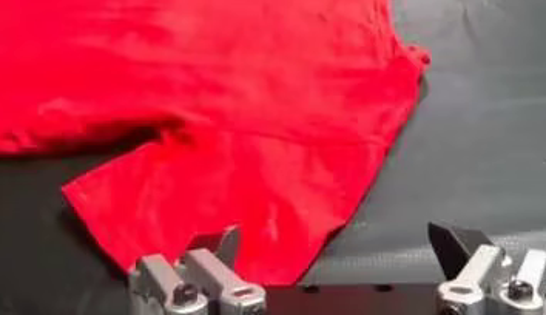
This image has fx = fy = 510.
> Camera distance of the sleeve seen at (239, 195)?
311 millimeters
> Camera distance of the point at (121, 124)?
365 millimeters
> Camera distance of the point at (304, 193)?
309 millimeters
